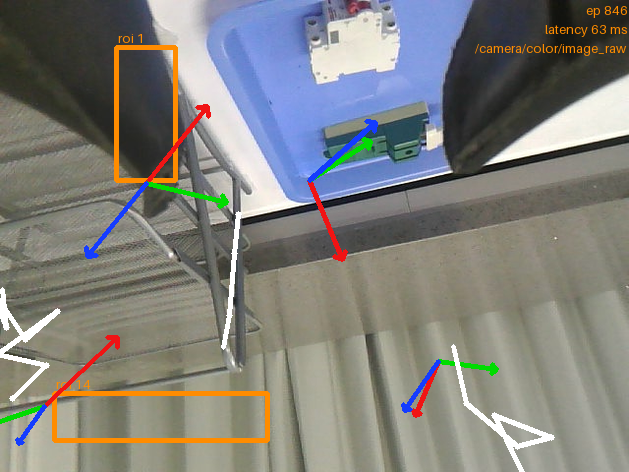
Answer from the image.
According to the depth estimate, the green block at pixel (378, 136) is 54 cm from the camera.
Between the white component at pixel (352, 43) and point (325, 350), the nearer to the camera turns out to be the white component at pixel (352, 43).
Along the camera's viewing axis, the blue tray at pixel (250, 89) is 46 cm out.
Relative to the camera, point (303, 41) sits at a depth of 43 cm.
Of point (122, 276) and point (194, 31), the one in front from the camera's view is point (194, 31).
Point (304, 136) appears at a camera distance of 57 cm.
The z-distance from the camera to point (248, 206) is 72 cm.
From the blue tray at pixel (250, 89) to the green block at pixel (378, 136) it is 16 cm.
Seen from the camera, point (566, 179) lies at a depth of 69 cm.
